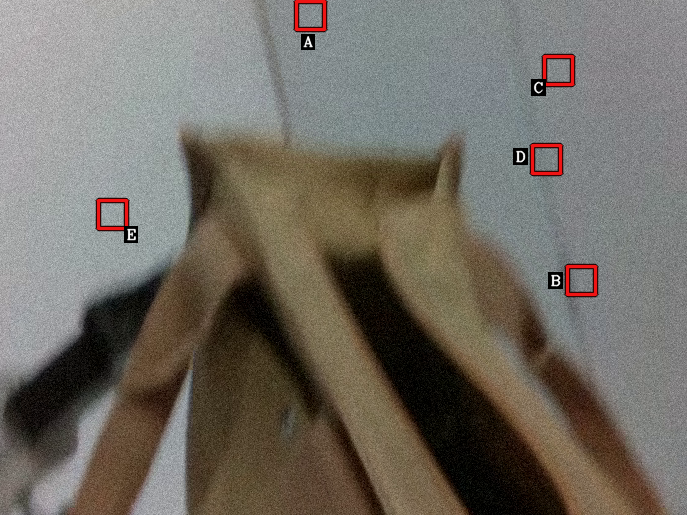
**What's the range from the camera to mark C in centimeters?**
58.1

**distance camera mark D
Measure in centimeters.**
60.4

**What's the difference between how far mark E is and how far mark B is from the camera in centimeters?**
21.8

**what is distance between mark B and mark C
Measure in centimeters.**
16.7

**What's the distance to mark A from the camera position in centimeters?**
83.4

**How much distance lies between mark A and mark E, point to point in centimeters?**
30.9

